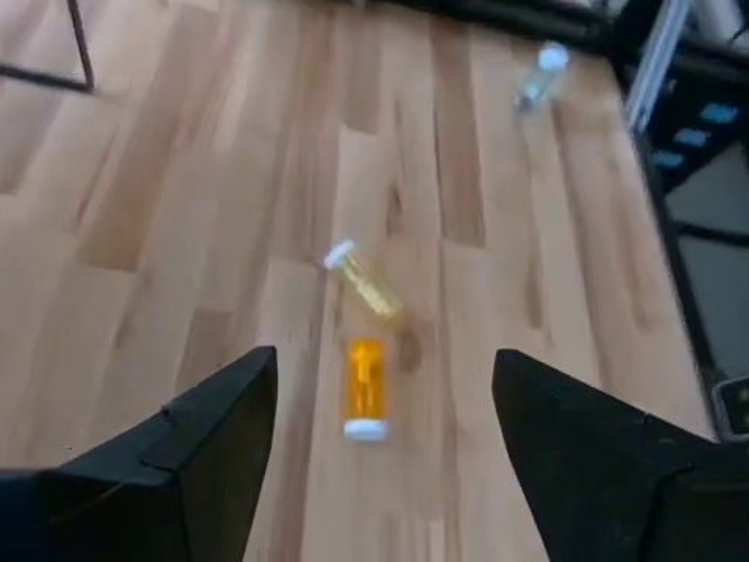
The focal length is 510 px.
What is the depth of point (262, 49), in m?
0.472
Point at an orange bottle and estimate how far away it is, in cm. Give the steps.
Location: (362, 387)
Endpoints: (365, 339), (365, 439)
Size in pixels = 439 - 339 = 100 px
Physical size: about 6.5 cm
Distance from the camera = focal length * physical size / size in pixels = 510 * 6.5 / 100 = 33.1 cm
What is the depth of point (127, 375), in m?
0.314
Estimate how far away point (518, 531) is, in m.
0.327
